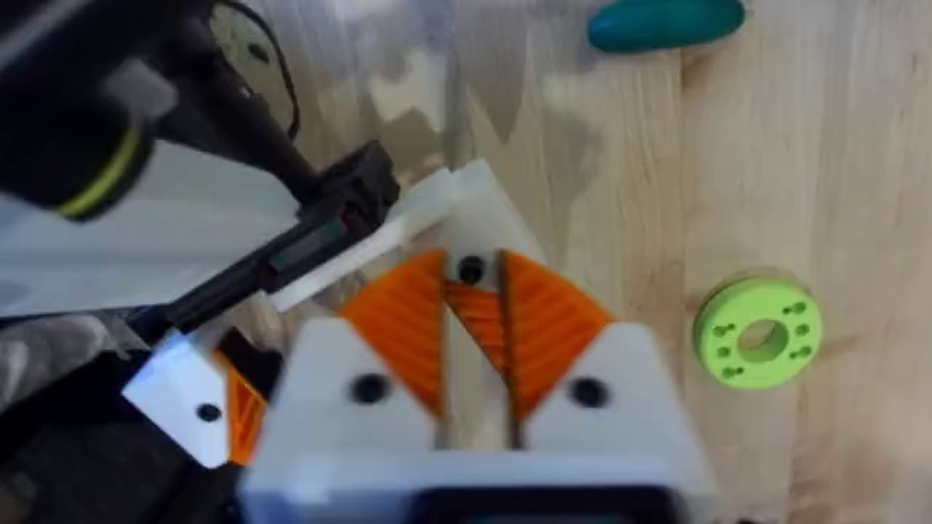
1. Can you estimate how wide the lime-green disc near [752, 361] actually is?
approx. 91 mm
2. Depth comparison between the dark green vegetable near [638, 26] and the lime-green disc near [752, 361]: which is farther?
the lime-green disc
